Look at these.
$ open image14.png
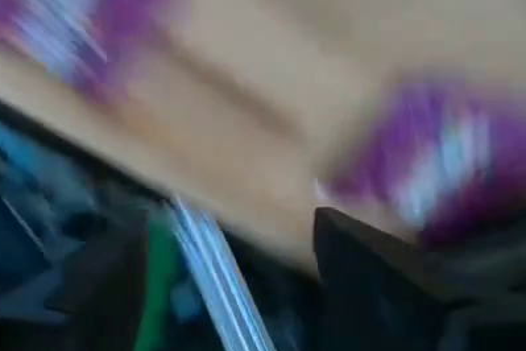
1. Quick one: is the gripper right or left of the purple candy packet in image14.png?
Left.
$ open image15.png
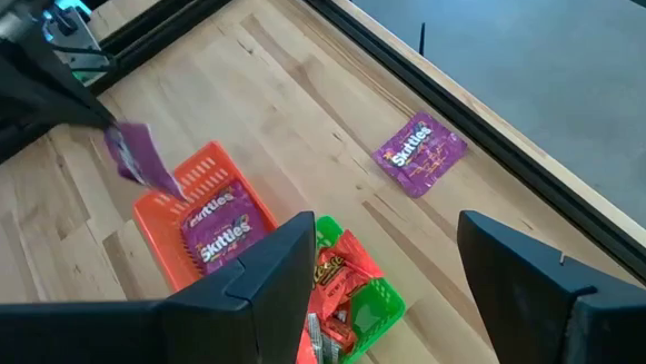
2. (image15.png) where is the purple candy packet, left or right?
Right.
